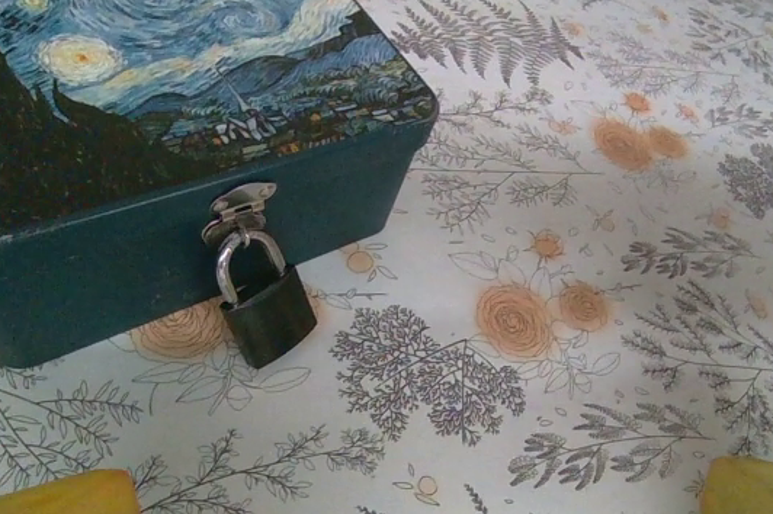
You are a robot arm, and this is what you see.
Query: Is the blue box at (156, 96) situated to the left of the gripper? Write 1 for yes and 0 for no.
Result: 1
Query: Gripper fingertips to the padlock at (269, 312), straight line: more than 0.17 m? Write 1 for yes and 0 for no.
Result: 0
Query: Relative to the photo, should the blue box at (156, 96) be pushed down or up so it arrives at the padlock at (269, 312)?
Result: down
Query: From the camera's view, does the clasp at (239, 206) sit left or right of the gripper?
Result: left
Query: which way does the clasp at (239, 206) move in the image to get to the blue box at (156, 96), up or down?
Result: up
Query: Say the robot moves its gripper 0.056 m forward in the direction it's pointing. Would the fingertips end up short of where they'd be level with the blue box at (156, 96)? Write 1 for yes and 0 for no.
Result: 1
